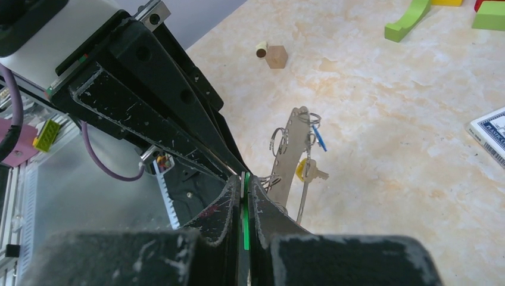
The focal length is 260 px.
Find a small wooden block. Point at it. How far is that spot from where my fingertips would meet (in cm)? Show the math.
Where the fingertips would meet: pixel (245, 180), depth ≈ 14.9 cm
Small wooden block: pixel (276, 58), depth ≈ 47.1 cm
Forward = object depth - fingertip depth = 47.1 - 14.9 = 32.2 cm
Right of the fingertips ≈ 4.7 cm
Down from the fingertips ≈ -17.9 cm
Distance = sqrt(forward^2 + right^2 + down^2) = sqrt(32.2^2 + 4.7^2 + (-17.9)^2) = 37.1 cm
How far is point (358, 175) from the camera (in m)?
0.35
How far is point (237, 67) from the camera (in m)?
0.54
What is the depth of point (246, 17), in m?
0.61
